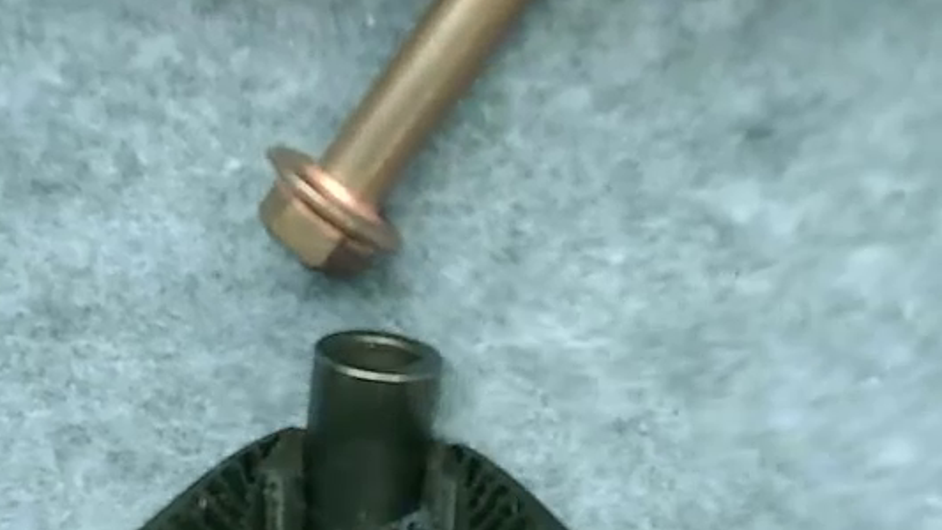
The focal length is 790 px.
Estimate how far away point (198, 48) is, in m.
0.108
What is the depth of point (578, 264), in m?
0.109
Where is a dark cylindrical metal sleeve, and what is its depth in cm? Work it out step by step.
Location: (373, 398)
Endpoints: (304, 455), (424, 469)
Apparent size = √((424 - 304)² + (469 - 455)²) = 121 px
Real size ≈ 1.7 cm
Depth = focal length · real size / apparent size = 790 · 1.7 / 121 = 11.1 cm
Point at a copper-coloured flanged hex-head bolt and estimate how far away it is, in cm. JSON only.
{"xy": [322, 212], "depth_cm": 9.6}
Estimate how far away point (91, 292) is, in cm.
12.0
